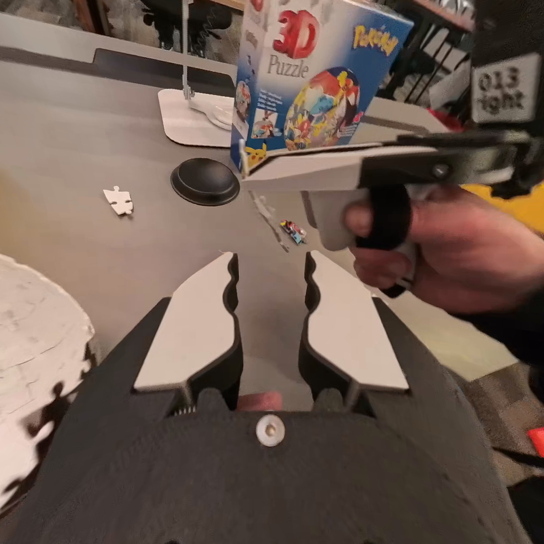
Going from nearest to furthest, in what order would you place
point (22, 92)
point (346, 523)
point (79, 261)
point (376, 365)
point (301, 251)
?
point (346, 523) → point (376, 365) → point (79, 261) → point (301, 251) → point (22, 92)

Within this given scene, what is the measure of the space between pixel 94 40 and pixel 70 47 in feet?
0.207

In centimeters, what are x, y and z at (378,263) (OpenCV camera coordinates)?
(7.9, -0.7, 17.1)

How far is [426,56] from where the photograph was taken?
2.177 m

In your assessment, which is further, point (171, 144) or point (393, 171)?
point (171, 144)

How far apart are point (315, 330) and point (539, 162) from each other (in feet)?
0.582

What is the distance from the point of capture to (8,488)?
0.099m

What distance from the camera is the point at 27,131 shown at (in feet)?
0.925

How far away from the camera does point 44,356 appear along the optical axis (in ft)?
0.411

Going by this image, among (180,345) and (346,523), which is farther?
(180,345)

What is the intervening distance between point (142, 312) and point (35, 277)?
83 millimetres

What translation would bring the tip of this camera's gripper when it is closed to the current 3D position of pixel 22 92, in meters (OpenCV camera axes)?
(-0.345, -0.238, 0.173)

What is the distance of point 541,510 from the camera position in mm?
157

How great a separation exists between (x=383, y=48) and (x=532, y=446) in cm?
161.2

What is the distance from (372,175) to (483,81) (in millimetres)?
104

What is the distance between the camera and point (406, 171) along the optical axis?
0.111 m

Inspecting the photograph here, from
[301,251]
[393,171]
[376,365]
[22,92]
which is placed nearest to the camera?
[376,365]

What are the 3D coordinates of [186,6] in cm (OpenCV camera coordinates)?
(-10.1, -31.6, 27.2)

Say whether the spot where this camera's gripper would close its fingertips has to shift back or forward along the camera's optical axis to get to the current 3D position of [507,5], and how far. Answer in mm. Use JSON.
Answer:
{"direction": "back", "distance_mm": 31}

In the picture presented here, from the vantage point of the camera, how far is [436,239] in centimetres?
13.2

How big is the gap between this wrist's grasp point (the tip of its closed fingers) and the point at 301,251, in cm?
15.7

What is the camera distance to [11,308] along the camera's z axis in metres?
0.127

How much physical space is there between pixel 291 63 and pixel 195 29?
1.598 m

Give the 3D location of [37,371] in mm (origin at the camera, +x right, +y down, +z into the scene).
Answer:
(-125, 53, 122)

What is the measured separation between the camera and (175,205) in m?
0.281

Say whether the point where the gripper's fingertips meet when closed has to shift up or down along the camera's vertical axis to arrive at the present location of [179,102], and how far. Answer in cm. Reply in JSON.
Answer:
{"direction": "up", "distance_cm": 28.6}

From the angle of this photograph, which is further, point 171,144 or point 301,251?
point 171,144
